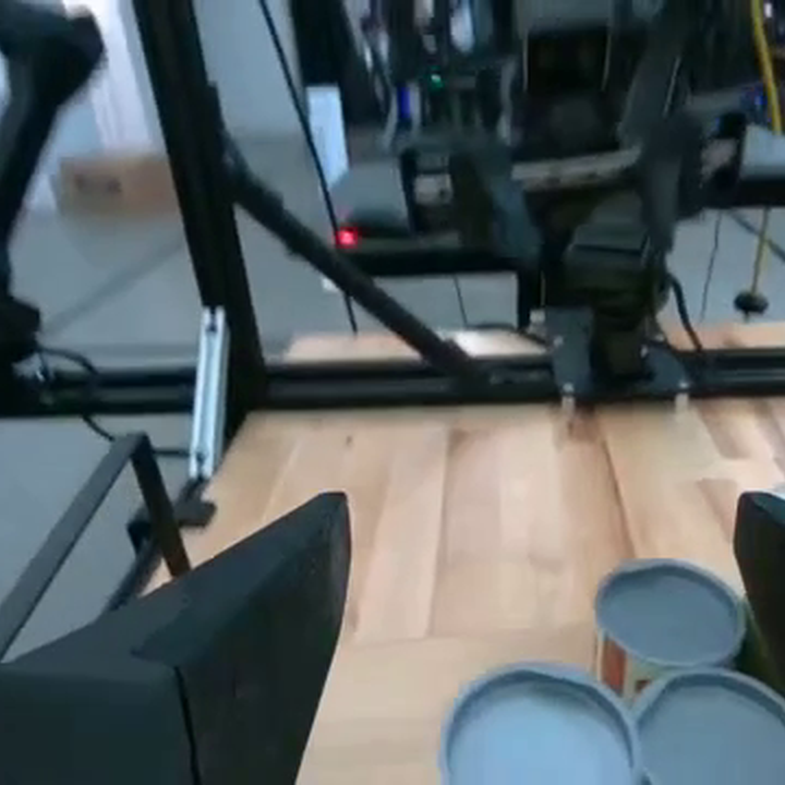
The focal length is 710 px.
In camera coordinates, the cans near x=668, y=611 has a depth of twelve inches.
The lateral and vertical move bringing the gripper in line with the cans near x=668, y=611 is three inches to the right and six inches down.
